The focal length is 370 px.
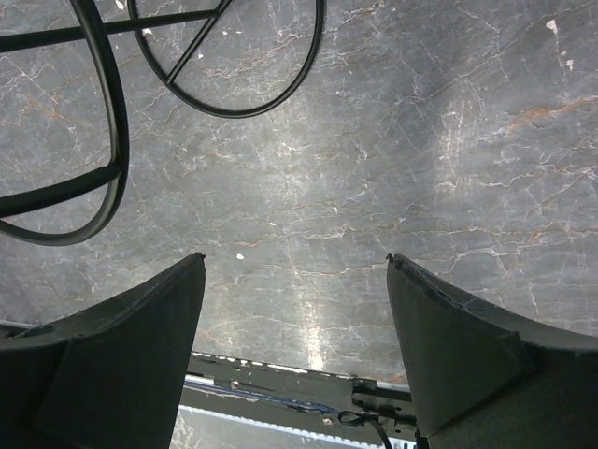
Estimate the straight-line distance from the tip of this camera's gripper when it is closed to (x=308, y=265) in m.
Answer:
0.189

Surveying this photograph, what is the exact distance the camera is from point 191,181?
32.8cm

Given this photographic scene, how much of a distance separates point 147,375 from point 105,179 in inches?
2.19

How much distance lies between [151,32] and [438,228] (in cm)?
26.4

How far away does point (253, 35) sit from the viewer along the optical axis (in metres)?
0.251

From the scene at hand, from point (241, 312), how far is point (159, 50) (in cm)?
26.1

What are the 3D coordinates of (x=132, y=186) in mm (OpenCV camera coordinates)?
(-161, -38, 350)

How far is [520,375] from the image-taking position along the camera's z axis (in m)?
0.061

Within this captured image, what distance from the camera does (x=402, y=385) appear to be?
382mm

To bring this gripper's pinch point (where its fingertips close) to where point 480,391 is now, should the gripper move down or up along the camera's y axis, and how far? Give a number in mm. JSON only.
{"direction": "down", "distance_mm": 17}

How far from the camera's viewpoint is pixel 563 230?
0.846 ft

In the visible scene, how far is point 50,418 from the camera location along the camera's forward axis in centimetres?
6.1

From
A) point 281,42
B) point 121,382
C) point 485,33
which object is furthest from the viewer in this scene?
point 281,42

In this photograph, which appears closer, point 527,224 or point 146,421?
point 146,421

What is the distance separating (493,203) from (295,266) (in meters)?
0.173

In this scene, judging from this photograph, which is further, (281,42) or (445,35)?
(281,42)

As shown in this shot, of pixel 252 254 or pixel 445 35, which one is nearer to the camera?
pixel 445 35

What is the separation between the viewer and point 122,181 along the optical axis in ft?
0.374

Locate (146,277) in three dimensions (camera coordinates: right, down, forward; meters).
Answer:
(-0.173, 0.058, 0.411)

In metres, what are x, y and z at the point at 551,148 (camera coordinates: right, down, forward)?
(0.164, -0.050, 0.234)

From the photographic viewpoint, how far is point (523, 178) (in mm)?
248

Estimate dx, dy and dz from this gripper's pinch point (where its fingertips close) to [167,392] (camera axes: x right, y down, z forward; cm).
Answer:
(-3.7, 3.3, -4.2)

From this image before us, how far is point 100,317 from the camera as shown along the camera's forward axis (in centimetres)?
8.5

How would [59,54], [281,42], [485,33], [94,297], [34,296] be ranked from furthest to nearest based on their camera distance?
1. [34,296]
2. [94,297]
3. [59,54]
4. [281,42]
5. [485,33]

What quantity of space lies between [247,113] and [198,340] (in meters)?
0.289

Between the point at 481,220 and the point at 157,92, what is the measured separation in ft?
0.893

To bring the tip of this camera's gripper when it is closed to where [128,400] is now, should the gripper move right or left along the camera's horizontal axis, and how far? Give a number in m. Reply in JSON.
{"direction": "left", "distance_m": 0.037}
